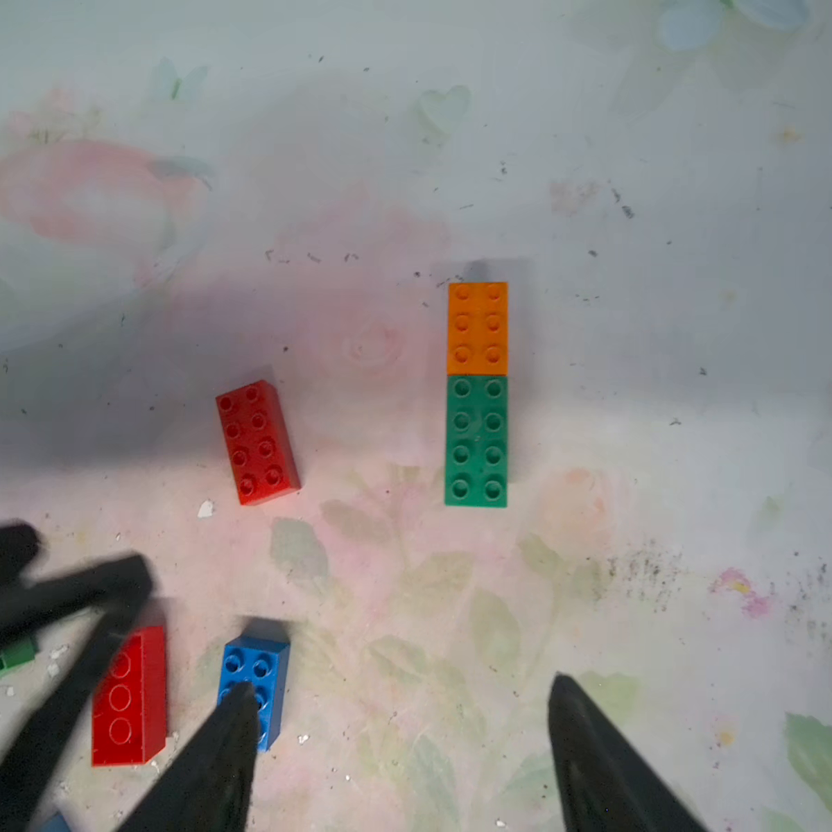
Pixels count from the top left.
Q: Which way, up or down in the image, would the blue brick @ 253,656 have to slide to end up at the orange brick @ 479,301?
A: up
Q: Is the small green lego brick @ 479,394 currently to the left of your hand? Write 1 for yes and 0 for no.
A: 0
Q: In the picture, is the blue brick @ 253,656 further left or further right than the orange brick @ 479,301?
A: left
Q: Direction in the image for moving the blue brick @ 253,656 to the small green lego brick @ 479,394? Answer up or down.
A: up
